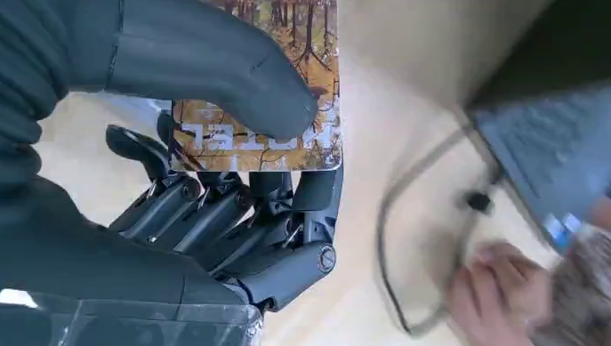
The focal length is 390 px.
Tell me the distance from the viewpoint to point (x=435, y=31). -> roughly 12.3 in
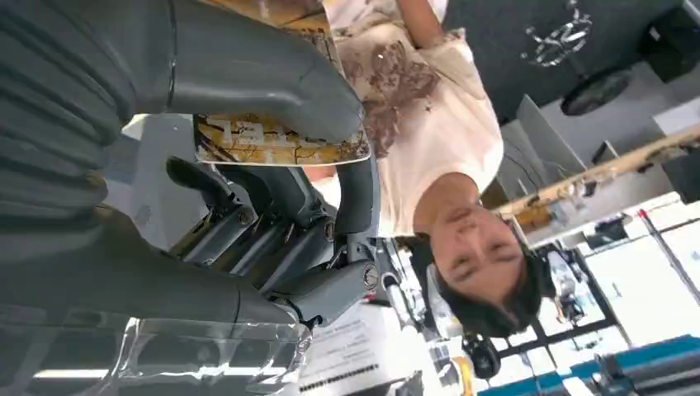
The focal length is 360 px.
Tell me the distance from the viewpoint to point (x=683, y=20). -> roughly 82.8 in
